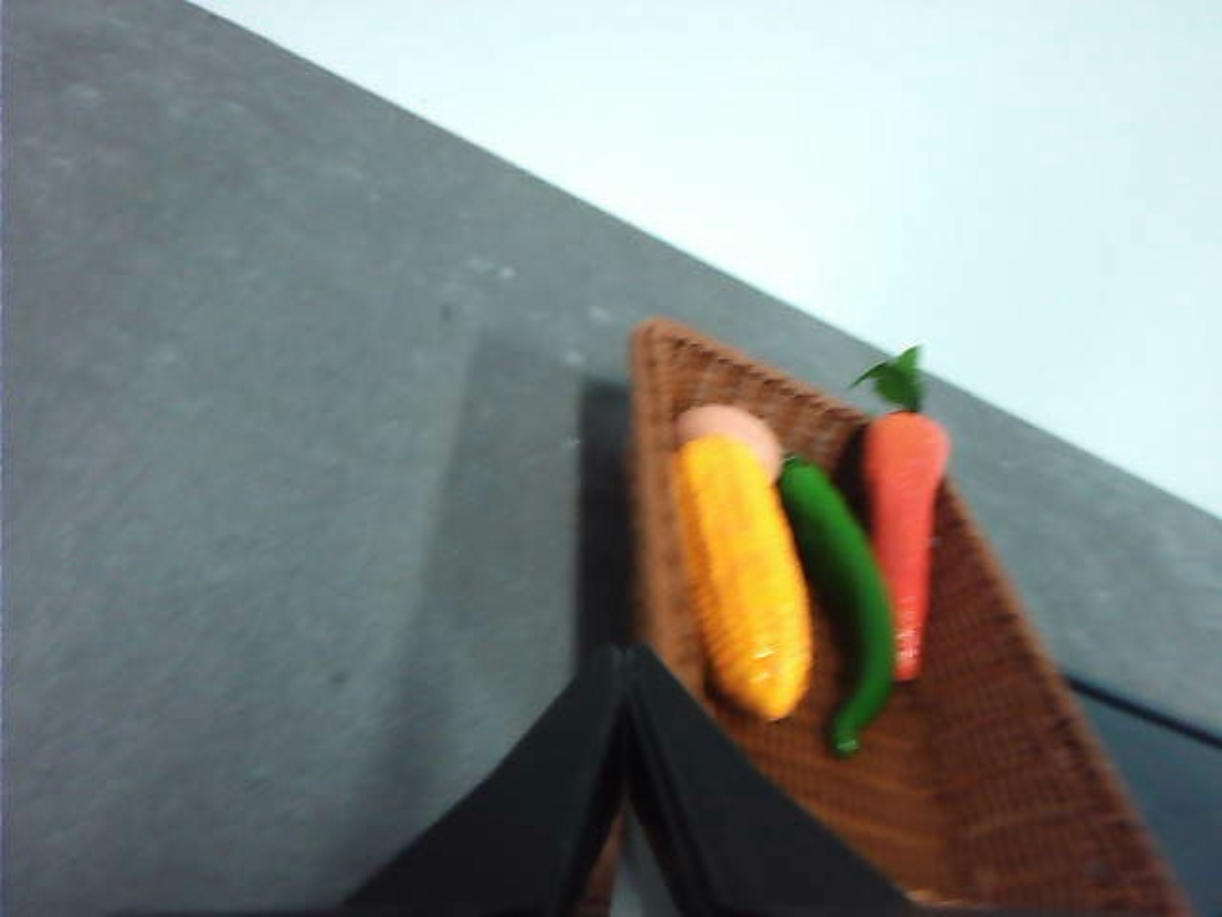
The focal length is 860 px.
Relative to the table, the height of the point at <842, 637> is 1.6 cm.
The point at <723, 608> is 4.0 cm above the table.
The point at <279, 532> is 0.0 cm above the table.
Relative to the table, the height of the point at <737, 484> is 5.6 cm.
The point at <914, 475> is 6.7 cm above the table.
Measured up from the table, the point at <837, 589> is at 2.4 cm.
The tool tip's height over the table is 13.8 cm.
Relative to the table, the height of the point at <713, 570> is 4.2 cm.
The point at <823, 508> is 3.9 cm above the table.
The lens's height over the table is 22.0 cm.
